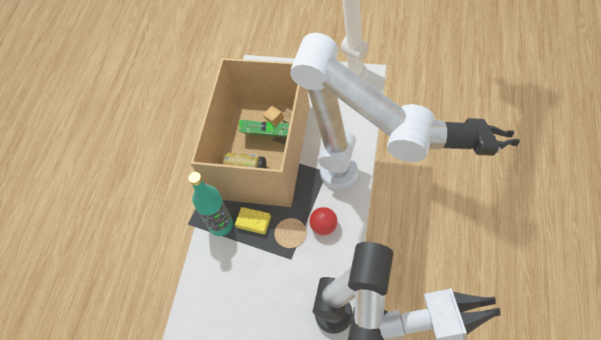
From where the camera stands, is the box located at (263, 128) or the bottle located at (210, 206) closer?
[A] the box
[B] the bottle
B
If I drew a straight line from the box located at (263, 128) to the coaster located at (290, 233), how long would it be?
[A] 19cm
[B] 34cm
B
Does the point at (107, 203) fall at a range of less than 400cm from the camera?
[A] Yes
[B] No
A
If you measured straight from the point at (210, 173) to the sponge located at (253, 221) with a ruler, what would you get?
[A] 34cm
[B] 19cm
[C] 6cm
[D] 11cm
B
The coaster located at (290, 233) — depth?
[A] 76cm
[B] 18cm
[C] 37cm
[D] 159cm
D
